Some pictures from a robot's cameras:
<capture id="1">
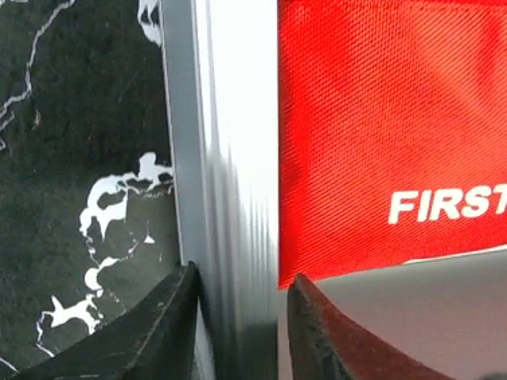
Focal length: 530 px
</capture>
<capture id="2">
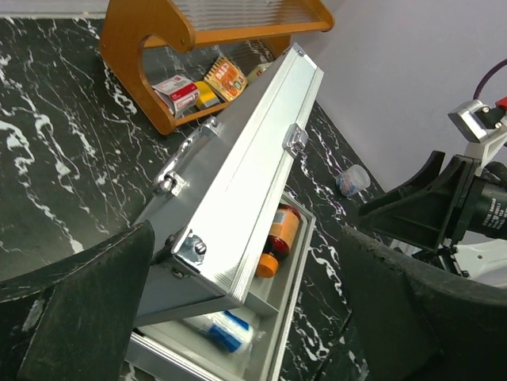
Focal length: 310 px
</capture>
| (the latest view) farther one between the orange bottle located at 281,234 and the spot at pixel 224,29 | The spot at pixel 224,29. |
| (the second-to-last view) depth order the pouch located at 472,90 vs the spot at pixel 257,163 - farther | The pouch located at 472,90. |
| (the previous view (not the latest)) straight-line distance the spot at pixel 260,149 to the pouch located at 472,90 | 9.6 cm. |
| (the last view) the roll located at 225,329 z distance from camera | 30.6 cm. |
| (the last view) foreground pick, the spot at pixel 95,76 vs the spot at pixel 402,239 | The spot at pixel 402,239. |
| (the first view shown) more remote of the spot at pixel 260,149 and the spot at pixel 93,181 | The spot at pixel 93,181. |
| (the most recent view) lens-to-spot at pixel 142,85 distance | 48.4 cm. |
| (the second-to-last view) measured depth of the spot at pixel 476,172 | 18.8 cm. |
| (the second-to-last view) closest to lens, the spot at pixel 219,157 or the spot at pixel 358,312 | The spot at pixel 219,157. |
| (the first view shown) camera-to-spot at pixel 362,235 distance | 19.0 cm. |
